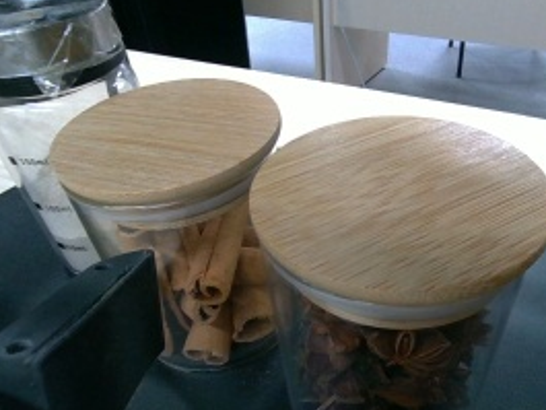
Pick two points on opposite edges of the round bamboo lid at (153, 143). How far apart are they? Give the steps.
Real span ~ 6.3 cm
Edges: (49, 153), (277, 132)
Span in the image = sqrt((277 - 49)**2 + (153 - 132)**2) = 229 px
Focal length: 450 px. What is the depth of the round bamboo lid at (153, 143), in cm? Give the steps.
Distance from the camera = focal length * real span / span in the image = 450 * 6.3 / 229 = 12.4 cm
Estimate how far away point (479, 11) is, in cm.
150.4
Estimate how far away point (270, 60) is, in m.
2.164
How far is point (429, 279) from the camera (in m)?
0.084
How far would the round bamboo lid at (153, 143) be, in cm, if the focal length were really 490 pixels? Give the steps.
Distance from the camera = focal length * real span / span in the image = 490 * 6.3 / 229 = 13.5 cm
